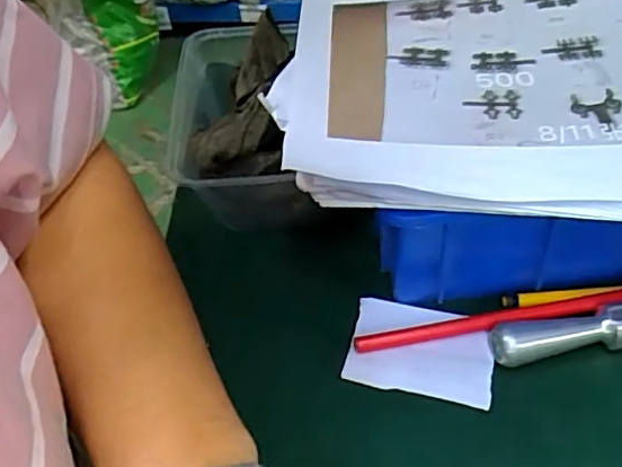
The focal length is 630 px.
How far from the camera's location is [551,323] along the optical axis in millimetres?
316

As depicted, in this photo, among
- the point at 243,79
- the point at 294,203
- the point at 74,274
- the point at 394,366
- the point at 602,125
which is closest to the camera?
the point at 74,274

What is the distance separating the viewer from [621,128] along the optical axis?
292mm

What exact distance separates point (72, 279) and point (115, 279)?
0.02 metres

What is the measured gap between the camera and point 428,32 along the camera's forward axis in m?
0.36

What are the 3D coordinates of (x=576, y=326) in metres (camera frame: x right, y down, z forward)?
(0.137, 0.048, 0.315)

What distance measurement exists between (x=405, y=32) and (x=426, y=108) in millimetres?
84

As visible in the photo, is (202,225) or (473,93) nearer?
(473,93)

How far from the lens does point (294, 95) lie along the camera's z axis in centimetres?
31.6

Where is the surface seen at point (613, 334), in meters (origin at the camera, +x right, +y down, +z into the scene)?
(0.157, 0.052, 0.316)

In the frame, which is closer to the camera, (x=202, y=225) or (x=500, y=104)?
(x=500, y=104)

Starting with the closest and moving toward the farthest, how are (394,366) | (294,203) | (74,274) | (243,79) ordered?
(74,274)
(394,366)
(294,203)
(243,79)

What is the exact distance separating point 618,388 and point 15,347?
0.27 meters

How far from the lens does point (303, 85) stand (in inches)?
12.79

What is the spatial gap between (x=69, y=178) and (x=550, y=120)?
0.22m

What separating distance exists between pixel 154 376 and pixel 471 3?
0.28 meters

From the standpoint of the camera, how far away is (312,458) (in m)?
0.31

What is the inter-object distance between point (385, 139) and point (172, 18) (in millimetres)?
2003

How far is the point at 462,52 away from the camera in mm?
347

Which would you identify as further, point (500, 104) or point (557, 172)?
point (500, 104)

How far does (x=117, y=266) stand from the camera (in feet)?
0.87

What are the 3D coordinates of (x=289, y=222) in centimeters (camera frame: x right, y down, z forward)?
(-1.3, -0.7, 40.1)

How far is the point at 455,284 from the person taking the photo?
0.35 metres
